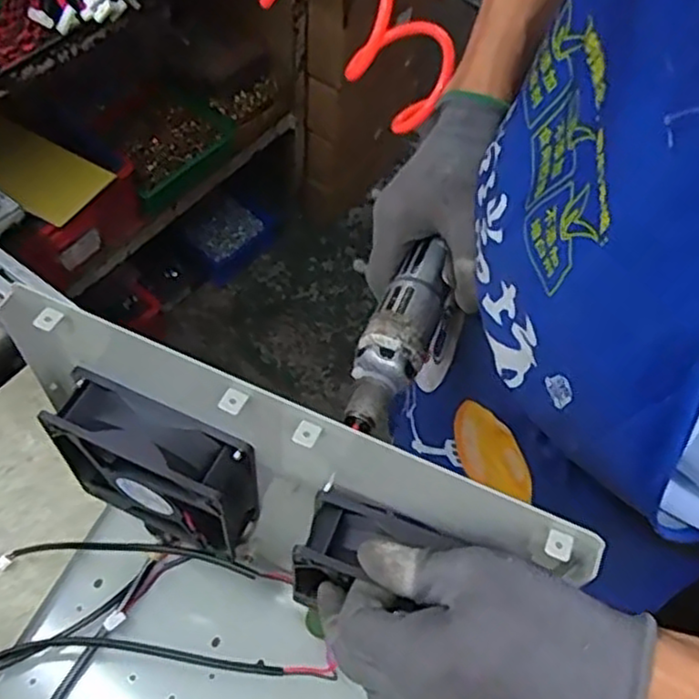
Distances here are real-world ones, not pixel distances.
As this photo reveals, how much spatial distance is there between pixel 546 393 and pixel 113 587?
40.5 cm

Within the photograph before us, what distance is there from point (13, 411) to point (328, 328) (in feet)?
3.32

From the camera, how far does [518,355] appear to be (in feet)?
1.18

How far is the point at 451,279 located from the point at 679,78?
0.25 meters

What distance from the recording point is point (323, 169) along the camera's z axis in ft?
5.61

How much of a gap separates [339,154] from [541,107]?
143.4cm

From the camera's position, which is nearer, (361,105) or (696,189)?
(696,189)

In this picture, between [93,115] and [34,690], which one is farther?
[93,115]

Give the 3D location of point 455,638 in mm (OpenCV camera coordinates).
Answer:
(47, 128, 308)

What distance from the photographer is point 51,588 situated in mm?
560

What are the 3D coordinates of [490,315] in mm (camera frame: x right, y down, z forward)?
(76, -18, 381)

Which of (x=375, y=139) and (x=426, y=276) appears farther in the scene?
(x=375, y=139)

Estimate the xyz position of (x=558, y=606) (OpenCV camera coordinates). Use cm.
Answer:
(9.2, 11.3, 30.6)

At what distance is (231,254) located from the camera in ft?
5.44

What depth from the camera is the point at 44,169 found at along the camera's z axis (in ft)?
3.83

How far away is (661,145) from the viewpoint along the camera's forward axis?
0.733ft

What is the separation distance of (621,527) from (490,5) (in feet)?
1.09

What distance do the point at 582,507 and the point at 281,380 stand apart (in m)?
1.18

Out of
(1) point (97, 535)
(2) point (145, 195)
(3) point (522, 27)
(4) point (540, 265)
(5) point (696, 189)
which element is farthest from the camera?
(2) point (145, 195)

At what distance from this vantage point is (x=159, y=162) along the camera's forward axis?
51.43 inches

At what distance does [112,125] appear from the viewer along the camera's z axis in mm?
1317

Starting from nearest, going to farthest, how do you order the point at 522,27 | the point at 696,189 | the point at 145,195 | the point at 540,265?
the point at 696,189, the point at 540,265, the point at 522,27, the point at 145,195

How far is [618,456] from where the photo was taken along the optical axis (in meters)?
0.30
